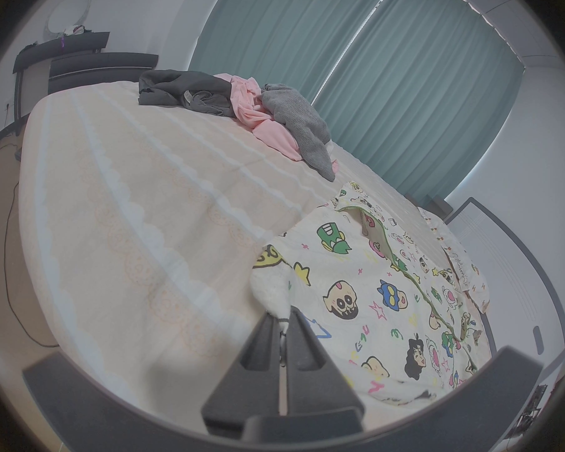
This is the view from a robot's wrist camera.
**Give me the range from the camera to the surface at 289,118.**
Approx. 31.0 cm

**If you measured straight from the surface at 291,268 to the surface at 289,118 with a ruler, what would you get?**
Approx. 32.5 cm

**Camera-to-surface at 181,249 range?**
Approx. 10.0 cm

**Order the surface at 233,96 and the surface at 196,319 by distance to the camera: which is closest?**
The surface at 196,319

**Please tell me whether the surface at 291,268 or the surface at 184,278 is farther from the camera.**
The surface at 291,268

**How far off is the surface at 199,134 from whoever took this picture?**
Approx. 23.6 cm

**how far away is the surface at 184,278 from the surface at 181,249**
Approx. 2.2 cm

